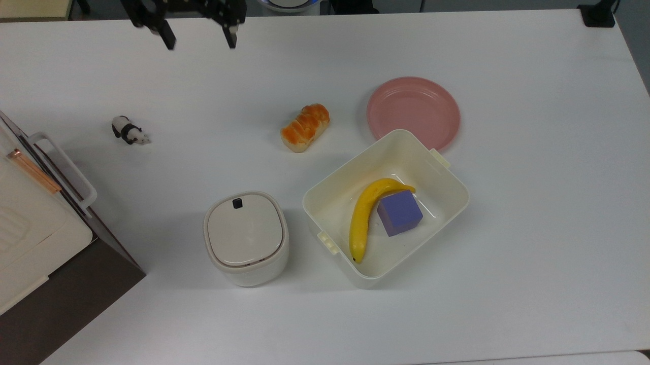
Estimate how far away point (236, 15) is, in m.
0.556
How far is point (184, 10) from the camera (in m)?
0.553
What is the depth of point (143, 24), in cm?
57.5
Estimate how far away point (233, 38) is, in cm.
59.7
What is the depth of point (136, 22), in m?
0.573
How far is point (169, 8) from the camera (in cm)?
55.2
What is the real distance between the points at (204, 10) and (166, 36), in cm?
8.5
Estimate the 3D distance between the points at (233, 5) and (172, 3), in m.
0.074
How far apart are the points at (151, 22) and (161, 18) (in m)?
0.023
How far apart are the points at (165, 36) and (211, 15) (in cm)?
8.5
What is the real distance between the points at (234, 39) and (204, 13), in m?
0.059
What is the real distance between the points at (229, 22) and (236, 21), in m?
0.015
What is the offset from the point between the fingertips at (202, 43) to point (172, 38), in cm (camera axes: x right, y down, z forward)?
-3.9, -0.6, -0.5
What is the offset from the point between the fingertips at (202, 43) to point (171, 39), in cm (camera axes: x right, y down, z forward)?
-4.0, -0.5, -0.5
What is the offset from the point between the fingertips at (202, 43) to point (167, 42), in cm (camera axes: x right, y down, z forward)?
-4.3, 0.3, -1.4
